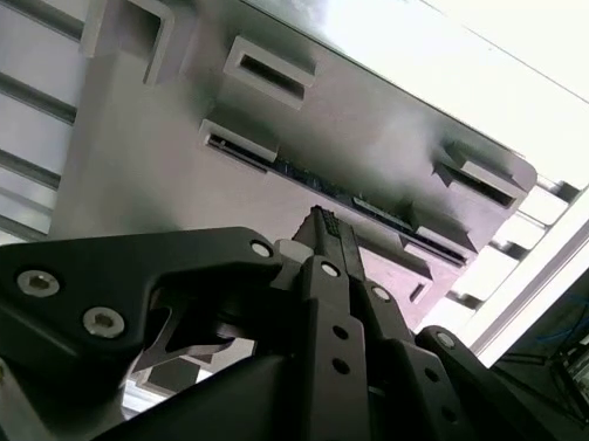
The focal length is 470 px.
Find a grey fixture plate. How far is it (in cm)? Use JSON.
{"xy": [144, 172], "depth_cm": 23.7}
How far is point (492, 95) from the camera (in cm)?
21.3
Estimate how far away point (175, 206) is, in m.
0.246
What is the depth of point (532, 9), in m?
0.194
